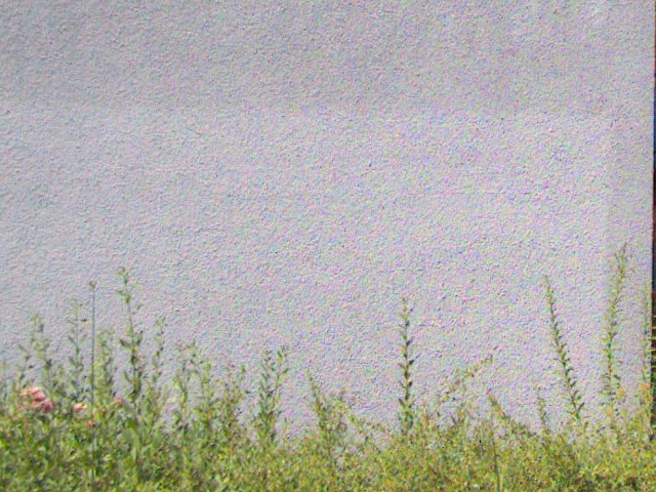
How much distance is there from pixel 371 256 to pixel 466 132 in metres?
1.00

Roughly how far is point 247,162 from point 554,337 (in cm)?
233

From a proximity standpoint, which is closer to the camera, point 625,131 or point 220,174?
point 220,174

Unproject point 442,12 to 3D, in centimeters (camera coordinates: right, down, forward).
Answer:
(74, -144, 640)

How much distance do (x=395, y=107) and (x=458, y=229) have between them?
2.87 ft

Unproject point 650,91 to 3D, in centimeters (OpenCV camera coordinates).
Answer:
(231, -106, 695)

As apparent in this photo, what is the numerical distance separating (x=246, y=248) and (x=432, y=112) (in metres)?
1.44

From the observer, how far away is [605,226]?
6777mm

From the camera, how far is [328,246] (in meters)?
6.37

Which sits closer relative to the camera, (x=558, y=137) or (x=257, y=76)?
(x=257, y=76)

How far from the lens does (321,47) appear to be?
6.25 metres

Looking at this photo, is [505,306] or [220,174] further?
[505,306]

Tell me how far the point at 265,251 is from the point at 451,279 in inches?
47.7

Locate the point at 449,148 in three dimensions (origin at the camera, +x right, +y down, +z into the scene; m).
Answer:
(0.79, -0.61, 6.48)

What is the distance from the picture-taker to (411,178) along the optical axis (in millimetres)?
6471

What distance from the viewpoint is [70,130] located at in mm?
6007

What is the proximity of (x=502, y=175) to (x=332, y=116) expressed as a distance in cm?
121

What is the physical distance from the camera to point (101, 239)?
20.0 feet

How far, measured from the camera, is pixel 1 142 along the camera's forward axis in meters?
5.93

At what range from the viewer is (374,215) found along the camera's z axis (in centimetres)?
644

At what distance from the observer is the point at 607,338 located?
6.83 m
